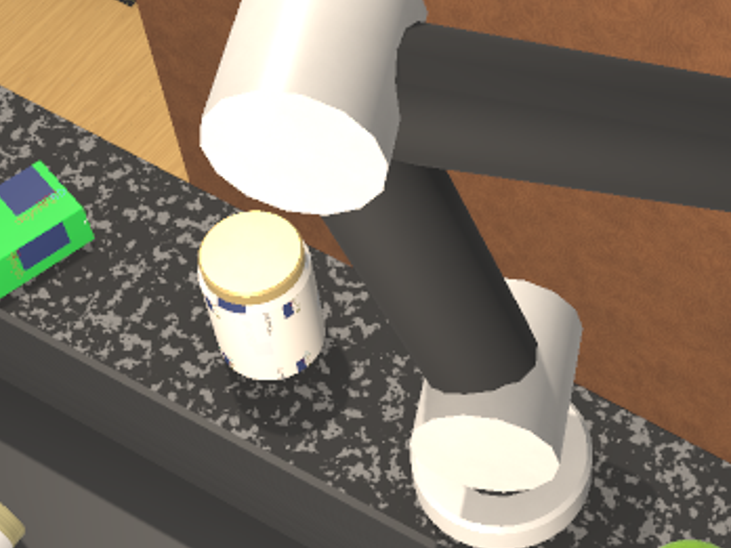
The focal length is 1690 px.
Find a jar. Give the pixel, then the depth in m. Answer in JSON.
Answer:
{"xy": [261, 294], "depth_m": 1.236}

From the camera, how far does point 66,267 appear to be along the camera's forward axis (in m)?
1.413

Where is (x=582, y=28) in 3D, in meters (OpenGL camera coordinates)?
(0.179, 0.202, -1.389)

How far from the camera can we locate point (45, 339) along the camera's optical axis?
1.227 metres

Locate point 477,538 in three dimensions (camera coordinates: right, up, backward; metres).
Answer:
(0.081, -0.192, -1.212)

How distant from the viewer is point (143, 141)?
91.16 inches

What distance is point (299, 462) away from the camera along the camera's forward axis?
1.285 metres

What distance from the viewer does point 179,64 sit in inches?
72.84

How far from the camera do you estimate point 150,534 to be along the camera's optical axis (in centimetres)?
125.9

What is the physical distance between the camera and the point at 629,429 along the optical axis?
1.274 metres

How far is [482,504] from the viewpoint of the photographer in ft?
3.970

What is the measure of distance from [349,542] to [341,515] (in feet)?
0.132
